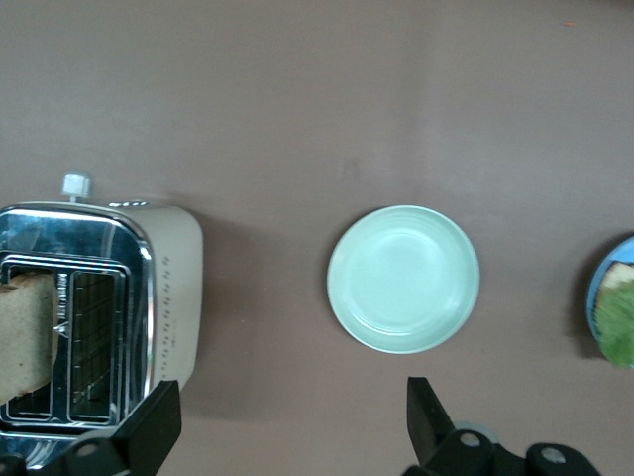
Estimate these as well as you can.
Operator: Which is more close to camera, the bread slice at pixel 25,332 or pixel 503,401?
Robot: bread slice at pixel 25,332
Operator: Which is closer: pixel 583,442, pixel 269,88?
Robot: pixel 269,88
Operator: does pixel 539,268 sit further than 900 millimeters away from the lens
Robot: no
Operator: Please tell me the depth of pixel 52,180 as seen from the camera. Use millimetres.
Robot: 489
Operator: Work out how far pixel 244,160 is from the camera's viewpoint. Use millimetres.
Robot: 499
Operator: Tell me how far it is between pixel 52,180 and pixel 539,268. Use millimetres.
Robot: 664
